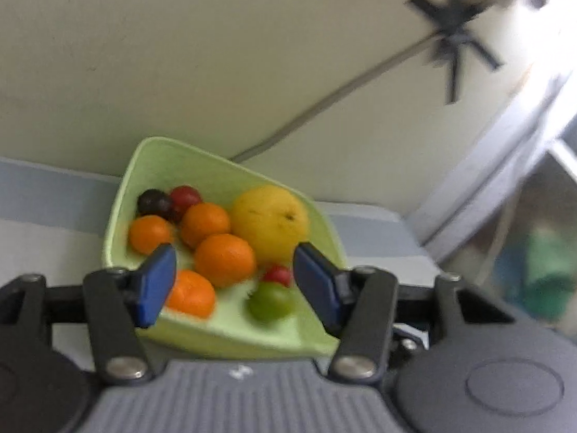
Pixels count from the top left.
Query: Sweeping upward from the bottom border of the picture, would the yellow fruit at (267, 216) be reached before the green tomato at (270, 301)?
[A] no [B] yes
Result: A
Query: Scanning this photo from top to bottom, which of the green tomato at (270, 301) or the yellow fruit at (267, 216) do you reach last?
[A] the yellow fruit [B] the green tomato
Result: B
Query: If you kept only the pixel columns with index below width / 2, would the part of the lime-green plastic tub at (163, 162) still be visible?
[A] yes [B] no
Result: A
